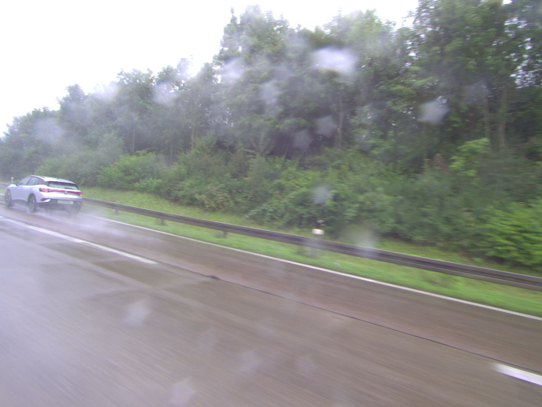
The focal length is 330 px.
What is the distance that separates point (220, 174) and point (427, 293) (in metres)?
16.6

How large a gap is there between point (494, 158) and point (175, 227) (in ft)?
50.0

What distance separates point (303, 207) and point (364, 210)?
131 inches

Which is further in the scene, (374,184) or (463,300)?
(374,184)

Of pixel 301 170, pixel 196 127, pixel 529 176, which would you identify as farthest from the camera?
pixel 196 127

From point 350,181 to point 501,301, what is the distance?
9.94 metres

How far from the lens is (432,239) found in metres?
13.2

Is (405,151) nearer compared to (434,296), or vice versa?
(434,296)

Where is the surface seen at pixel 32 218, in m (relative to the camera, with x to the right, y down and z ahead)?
(-9.02, 0.58, 13.19)

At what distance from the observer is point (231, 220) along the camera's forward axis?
752 inches

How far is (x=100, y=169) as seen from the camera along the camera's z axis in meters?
29.6

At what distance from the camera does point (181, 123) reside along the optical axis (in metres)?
37.7

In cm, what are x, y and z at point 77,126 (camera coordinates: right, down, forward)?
(-2191, -846, 3963)

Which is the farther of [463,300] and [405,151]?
[405,151]

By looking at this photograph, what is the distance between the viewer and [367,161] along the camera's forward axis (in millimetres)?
17949

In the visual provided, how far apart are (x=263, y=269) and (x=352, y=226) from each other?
25.0 feet

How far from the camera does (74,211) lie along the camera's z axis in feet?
47.7

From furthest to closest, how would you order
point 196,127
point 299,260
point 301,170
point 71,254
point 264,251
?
1. point 196,127
2. point 301,170
3. point 264,251
4. point 299,260
5. point 71,254

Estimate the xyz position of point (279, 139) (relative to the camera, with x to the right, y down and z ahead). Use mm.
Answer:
(686, -4596, 25320)

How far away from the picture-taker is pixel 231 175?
2181cm

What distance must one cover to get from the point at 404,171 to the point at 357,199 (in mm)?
5832

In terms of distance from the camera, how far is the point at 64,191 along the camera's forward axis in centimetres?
1440

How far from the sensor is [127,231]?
12.1 meters
